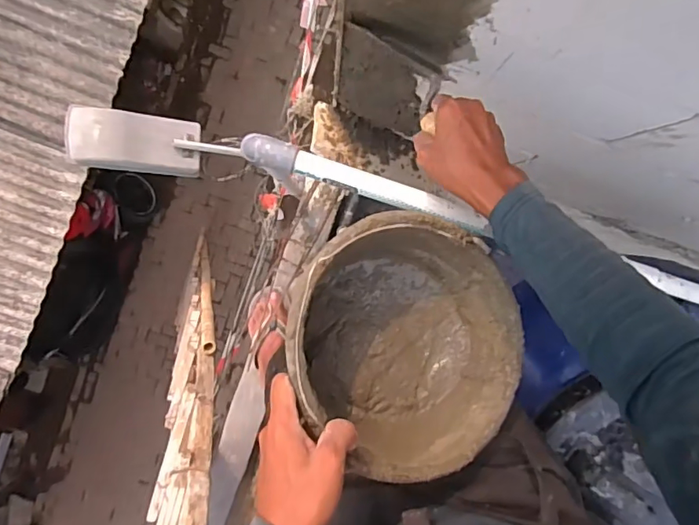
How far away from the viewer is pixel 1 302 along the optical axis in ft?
6.652

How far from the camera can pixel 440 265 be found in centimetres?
57.0

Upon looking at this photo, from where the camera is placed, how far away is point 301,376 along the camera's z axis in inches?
17.74

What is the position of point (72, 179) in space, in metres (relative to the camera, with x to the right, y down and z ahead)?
(-1.114, -0.334, 2.066)

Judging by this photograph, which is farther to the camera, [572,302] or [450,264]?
[450,264]

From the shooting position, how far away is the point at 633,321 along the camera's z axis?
0.407 meters

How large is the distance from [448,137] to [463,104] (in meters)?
0.036

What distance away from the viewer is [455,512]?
0.541 meters

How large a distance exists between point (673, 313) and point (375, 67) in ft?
1.787

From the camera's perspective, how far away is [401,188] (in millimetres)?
586

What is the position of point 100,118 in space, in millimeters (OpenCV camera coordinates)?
(-577, -334, 1191)

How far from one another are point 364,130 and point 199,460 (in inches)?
33.84

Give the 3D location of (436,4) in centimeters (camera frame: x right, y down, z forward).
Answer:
(8.9, -26.4, 52.5)

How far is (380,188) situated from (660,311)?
303mm

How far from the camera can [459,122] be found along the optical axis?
0.491 meters

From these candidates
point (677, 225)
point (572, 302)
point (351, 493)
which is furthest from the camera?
point (677, 225)

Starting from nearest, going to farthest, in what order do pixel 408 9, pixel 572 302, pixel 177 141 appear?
pixel 572 302
pixel 408 9
pixel 177 141

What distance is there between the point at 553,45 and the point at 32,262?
211.6 cm

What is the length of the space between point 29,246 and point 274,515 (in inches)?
81.73

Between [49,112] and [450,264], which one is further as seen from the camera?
[49,112]

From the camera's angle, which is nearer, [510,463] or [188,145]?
[510,463]

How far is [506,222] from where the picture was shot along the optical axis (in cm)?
46.1

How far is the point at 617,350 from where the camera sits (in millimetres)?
411
